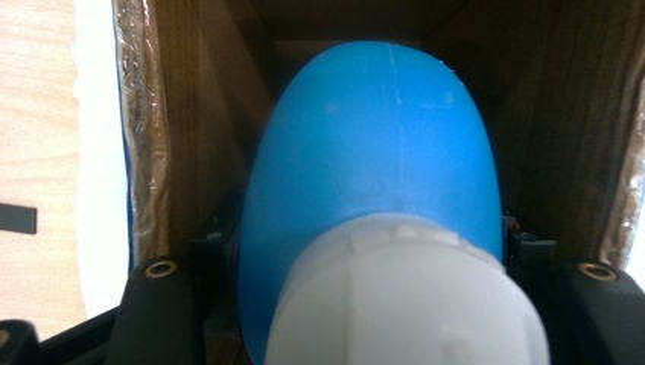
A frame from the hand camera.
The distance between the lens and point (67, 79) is 23cm.
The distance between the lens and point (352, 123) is 7cm.
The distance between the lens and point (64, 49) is 23cm.
